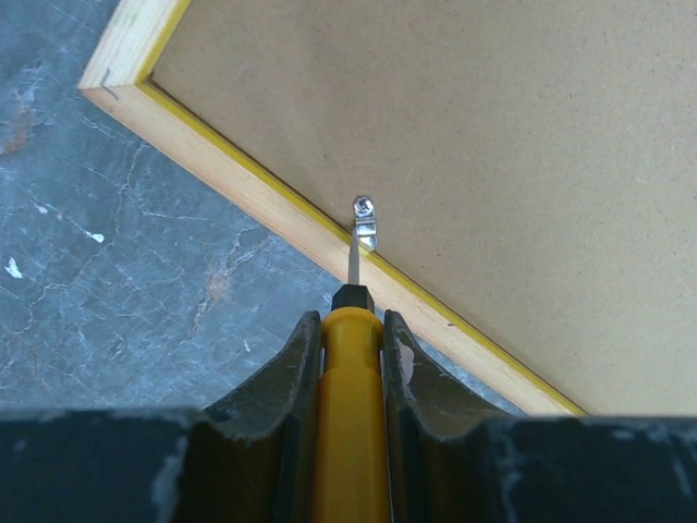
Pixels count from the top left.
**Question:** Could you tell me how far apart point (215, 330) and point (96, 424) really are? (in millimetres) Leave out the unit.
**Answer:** 207

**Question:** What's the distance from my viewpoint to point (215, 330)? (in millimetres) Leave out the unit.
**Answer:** 234

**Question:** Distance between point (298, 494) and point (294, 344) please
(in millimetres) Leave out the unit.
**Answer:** 44

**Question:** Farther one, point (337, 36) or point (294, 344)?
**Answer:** point (337, 36)

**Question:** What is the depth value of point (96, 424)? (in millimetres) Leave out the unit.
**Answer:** 34

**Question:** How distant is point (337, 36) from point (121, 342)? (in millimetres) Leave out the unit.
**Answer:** 181

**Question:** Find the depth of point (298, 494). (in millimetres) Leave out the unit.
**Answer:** 73

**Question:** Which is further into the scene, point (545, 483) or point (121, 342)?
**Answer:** point (121, 342)

